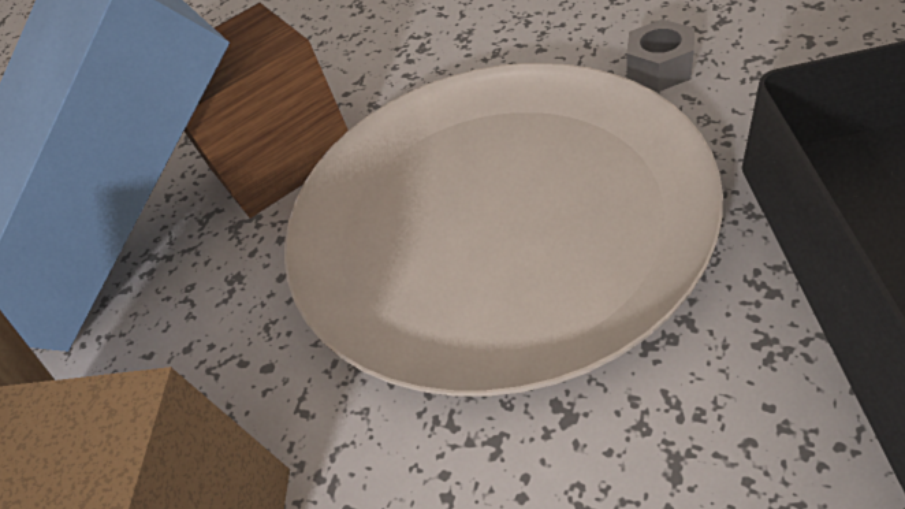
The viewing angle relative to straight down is 42°.
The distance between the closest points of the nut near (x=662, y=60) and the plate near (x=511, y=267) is 0.6 inches.
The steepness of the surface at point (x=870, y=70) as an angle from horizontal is 90°.
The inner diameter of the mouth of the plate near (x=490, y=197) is 7.5 inches.
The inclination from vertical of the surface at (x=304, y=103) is 0°.
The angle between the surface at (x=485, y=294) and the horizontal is 0°.
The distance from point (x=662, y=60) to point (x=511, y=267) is 5.2 inches.
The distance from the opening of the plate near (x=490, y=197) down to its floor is 0.5 inches.
